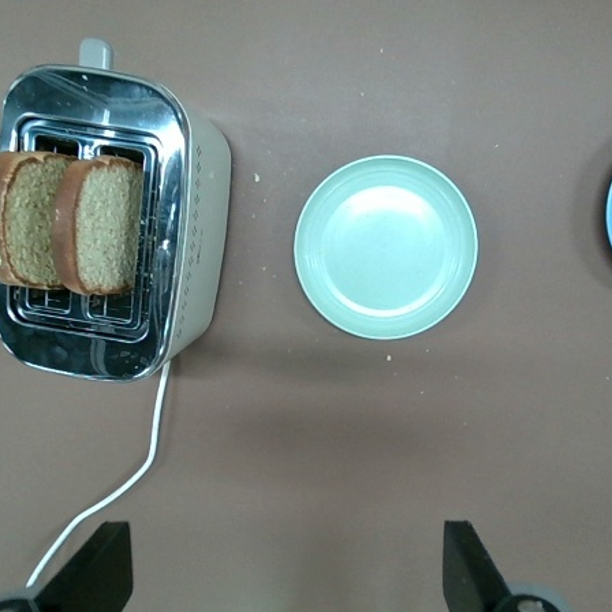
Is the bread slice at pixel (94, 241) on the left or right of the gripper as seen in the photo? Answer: left
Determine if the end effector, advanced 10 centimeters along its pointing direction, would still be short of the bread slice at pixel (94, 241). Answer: Yes.
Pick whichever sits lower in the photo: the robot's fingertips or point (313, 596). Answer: Point (313, 596).
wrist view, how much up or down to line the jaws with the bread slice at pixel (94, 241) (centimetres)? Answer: 11.0 up
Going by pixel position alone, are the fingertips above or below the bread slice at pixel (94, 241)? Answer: Below.
